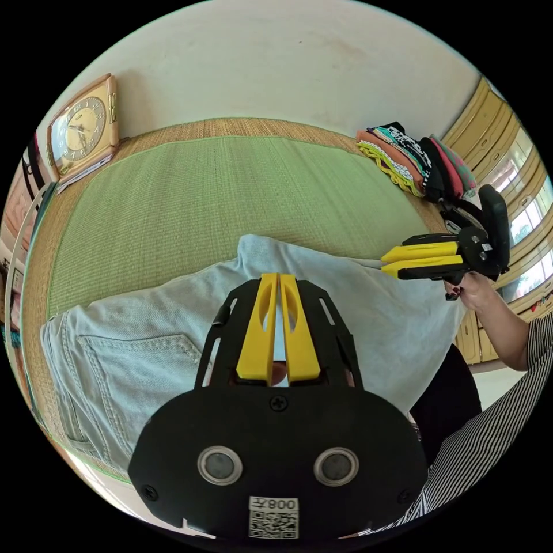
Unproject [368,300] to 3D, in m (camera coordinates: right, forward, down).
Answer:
(0.177, 0.285, 0.037)

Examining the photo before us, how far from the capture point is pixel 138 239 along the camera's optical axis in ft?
0.83

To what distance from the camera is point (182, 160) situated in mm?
345

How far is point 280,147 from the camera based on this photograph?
0.45 m

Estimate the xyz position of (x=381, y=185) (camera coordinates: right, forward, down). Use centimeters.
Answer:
(43.6, 52.6, -40.4)

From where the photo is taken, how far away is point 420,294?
13.32 inches

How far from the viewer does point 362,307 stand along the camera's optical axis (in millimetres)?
278

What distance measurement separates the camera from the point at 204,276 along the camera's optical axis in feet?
0.73

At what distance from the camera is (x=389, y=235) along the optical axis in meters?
0.41

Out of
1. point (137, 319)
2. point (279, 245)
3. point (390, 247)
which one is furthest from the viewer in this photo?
point (390, 247)

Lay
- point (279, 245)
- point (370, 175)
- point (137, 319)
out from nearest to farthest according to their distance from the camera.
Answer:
point (137, 319), point (279, 245), point (370, 175)

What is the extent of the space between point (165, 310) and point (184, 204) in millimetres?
247

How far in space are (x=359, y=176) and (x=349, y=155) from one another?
175mm

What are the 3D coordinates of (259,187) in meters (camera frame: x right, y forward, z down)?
(-0.045, 0.358, -0.231)

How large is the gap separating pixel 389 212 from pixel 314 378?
24.13 inches

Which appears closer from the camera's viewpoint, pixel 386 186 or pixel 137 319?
pixel 137 319

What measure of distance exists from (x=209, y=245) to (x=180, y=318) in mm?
151

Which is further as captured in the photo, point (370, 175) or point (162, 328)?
point (370, 175)

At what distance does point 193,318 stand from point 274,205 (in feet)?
0.95

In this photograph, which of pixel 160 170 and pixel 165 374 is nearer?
pixel 165 374

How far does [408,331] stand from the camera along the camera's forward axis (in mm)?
286

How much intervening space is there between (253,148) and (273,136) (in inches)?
5.85

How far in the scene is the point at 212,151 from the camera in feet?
1.24
